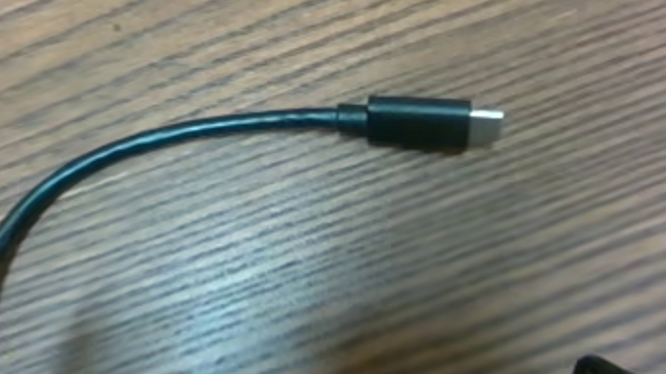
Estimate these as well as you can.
how far away is the surface at 121,299 from the camera in this shot
Options: 13.7 cm | 7.2 cm | 3.8 cm | 2.0 cm
-> 13.7 cm
How much distance separates the camera from the surface at 637,252?
Options: 14.2 cm | 22.3 cm
-> 14.2 cm
how far the surface at 637,252 from the surface at 574,268
Options: 1.4 cm | 2.6 cm
-> 1.4 cm
Estimate depth: the surface at 221,204.
Options: 64.6 cm | 137.2 cm | 30.4 cm | 14.3 cm
-> 14.3 cm
Under 30 cm from the camera, the surface at 574,268?
Options: No | Yes
-> Yes
What's the depth to the surface at 95,324?
Options: 3.1 cm | 8.3 cm | 13.6 cm | 5.1 cm
-> 13.6 cm
Compute the norm of the vector from the surface at 221,204 to the surface at 175,26.
Options: 9.0 cm | 4.8 cm | 2.6 cm
-> 4.8 cm
the depth at the surface at 175,26?
Options: 7.1 cm | 15.4 cm
-> 15.4 cm
